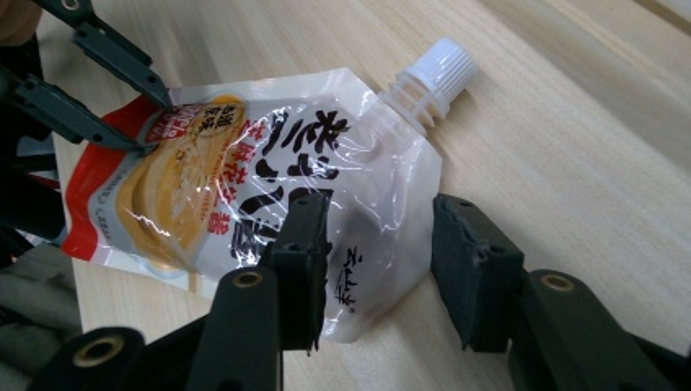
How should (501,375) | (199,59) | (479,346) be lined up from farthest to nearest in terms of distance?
1. (199,59)
2. (501,375)
3. (479,346)

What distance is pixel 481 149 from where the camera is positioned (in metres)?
0.115

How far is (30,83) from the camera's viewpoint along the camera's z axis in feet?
0.434

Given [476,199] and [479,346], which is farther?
[476,199]

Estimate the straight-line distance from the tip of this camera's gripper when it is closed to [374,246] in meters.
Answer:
0.010

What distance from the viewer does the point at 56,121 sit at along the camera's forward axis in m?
0.137

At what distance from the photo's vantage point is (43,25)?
27.1cm

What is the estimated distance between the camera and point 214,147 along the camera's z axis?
0.442 feet

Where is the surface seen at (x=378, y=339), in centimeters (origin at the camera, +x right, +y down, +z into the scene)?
(1.1, 4.5, 10.9)

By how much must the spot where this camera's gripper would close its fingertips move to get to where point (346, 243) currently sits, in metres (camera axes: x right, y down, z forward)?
(-0.008, 0.007, -0.011)

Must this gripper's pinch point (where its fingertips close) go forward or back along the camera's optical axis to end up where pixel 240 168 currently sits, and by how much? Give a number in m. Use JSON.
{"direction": "forward", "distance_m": 0.018}

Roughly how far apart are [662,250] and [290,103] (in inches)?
4.72

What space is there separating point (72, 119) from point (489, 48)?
0.158 metres

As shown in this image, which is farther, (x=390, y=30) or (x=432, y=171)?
(x=390, y=30)

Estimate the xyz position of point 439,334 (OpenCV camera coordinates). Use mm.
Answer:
(28, 41, 103)

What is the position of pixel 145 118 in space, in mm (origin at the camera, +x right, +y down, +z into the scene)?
(-90, -35, 159)

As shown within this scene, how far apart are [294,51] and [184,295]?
0.379ft

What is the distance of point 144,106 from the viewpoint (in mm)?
161

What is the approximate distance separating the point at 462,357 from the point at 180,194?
0.360ft

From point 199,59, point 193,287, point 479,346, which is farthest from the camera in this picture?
point 199,59

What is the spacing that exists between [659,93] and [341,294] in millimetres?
108

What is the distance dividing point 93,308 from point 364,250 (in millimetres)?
136

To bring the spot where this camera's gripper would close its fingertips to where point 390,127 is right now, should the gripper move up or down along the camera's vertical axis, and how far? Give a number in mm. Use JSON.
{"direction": "up", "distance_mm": 26}

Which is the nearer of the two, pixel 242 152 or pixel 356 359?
pixel 356 359

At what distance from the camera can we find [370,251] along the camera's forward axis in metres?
0.108

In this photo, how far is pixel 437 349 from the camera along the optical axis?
103 mm

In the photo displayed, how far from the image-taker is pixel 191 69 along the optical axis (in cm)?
18.6
